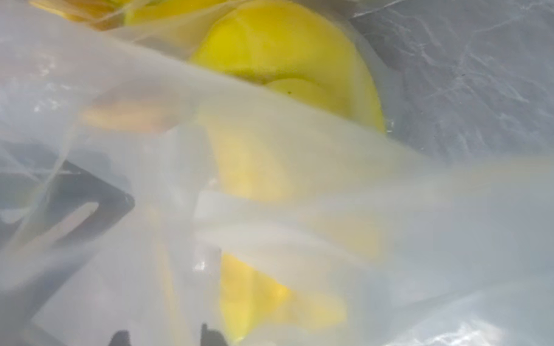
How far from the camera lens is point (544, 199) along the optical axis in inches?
9.11

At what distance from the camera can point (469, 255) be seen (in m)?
0.246

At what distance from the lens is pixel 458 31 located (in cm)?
22.1

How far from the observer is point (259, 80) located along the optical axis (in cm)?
18.8

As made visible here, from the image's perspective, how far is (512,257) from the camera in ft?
0.791

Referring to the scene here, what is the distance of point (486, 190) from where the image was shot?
0.775 ft

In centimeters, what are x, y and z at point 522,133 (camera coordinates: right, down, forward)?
(10.9, -2.0, 22.7)

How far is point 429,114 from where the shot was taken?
234 mm

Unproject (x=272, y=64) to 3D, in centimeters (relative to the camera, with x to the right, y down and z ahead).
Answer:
(-0.3, -4.5, 18.3)

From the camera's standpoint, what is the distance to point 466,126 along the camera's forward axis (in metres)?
0.231

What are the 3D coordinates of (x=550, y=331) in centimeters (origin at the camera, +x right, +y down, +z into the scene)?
(12.3, 6.7, 24.5)

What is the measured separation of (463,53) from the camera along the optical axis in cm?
22.3
